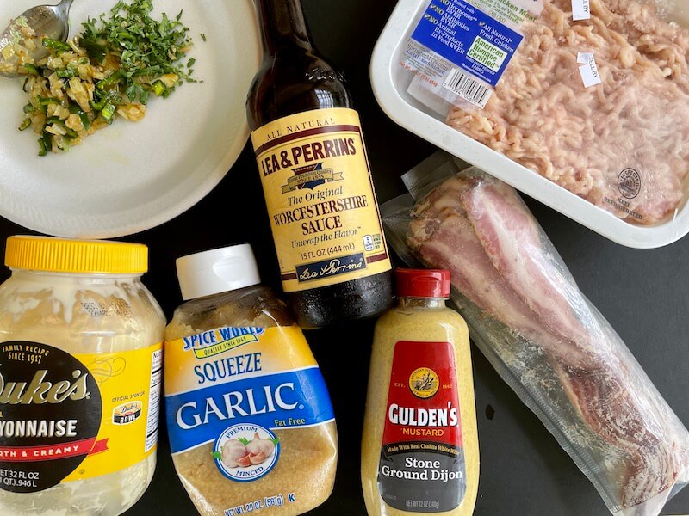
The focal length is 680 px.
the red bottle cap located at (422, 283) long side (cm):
3
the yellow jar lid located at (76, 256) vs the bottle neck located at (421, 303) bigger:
yellow jar lid
